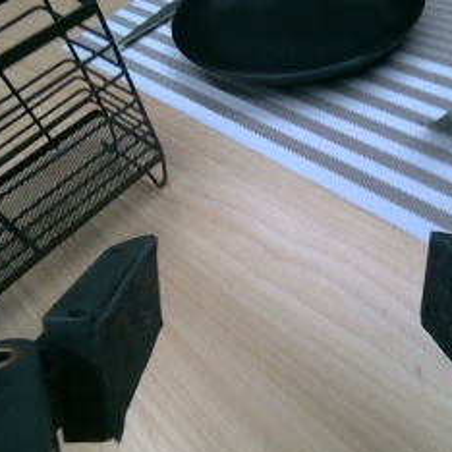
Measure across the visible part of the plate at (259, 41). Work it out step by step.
Actual size ≈ 17.8 cm
Edges: (176, 42), (398, 42)
Size in pixels = 398 - 176 = 222 px
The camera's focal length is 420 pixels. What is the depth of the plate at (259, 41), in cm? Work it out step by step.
Depth = focal length * actual size / size in pixels = 420 * 17.8 / 222 = 33.7 cm
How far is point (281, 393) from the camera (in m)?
0.20
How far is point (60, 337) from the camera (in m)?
0.07
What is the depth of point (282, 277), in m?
0.24
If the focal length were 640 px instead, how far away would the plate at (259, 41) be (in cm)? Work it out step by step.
Depth = focal length * actual size / size in pixels = 640 * 17.8 / 222 = 51.3 cm
